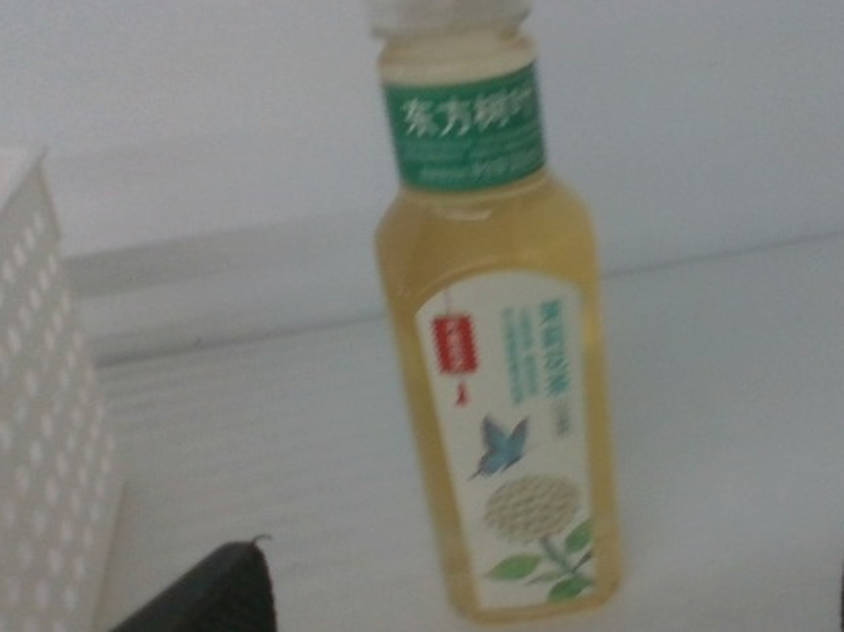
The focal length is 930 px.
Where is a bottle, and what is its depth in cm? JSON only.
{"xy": [486, 250], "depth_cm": 22.8}
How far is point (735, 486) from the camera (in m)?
0.354
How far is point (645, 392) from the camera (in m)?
0.416
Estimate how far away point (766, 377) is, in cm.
41.7
